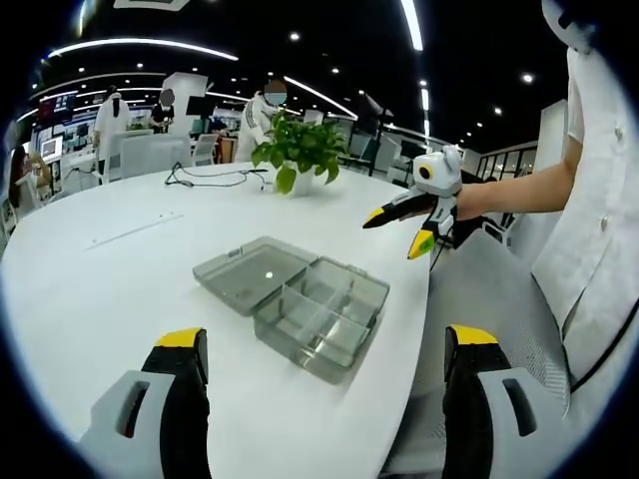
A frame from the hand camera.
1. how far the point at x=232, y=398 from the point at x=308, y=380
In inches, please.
3.2
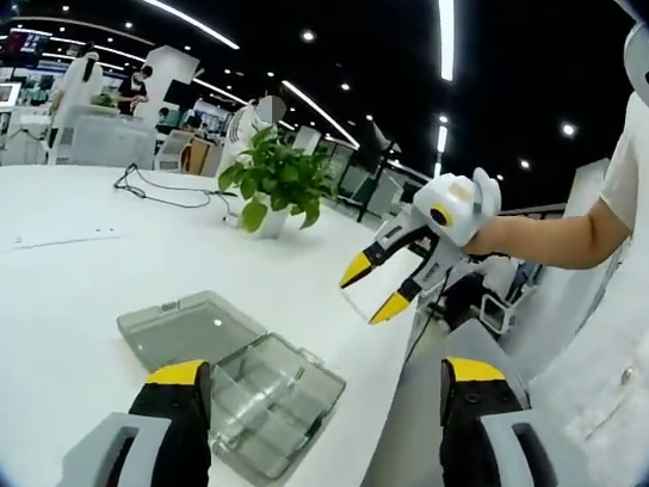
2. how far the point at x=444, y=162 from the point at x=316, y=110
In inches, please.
120.6
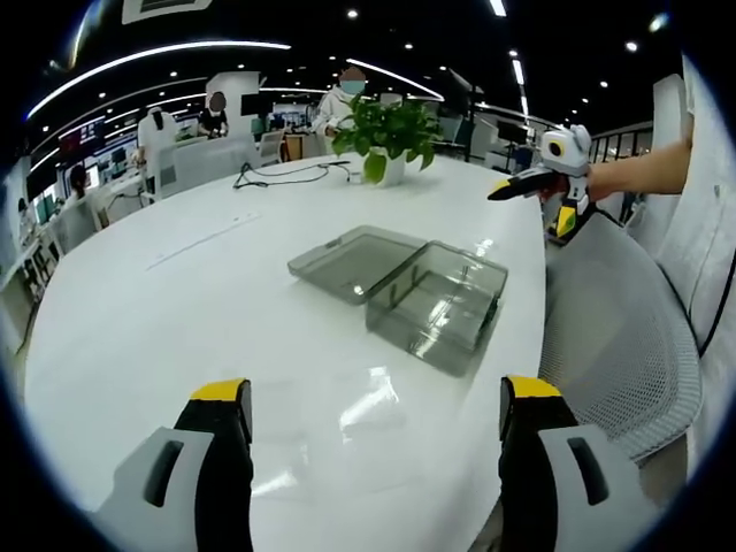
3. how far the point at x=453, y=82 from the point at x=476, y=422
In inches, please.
95.4
